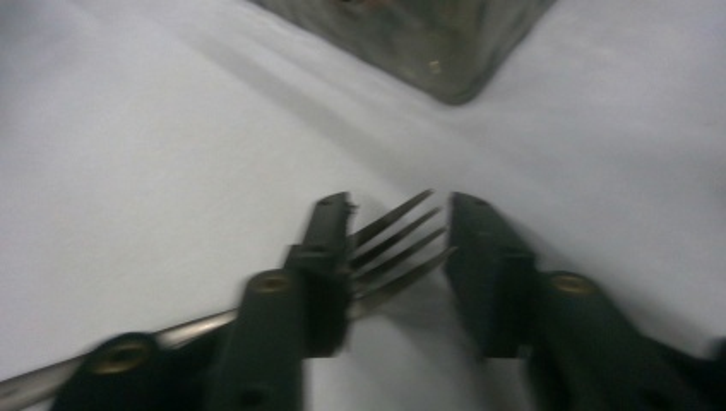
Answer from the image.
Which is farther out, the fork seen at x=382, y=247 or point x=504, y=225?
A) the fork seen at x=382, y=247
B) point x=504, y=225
A
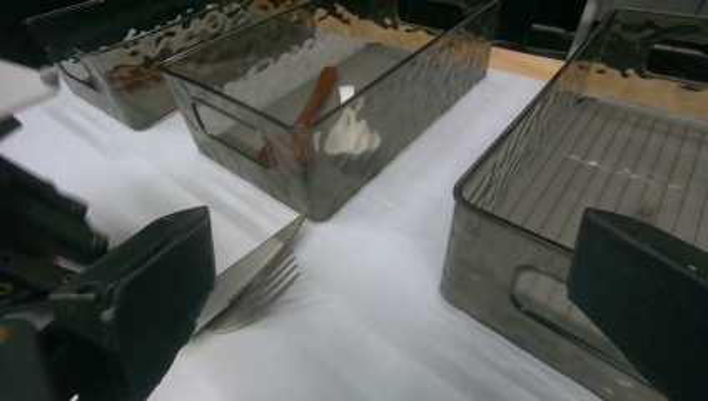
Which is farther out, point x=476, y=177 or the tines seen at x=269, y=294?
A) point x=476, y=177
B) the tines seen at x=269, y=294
B
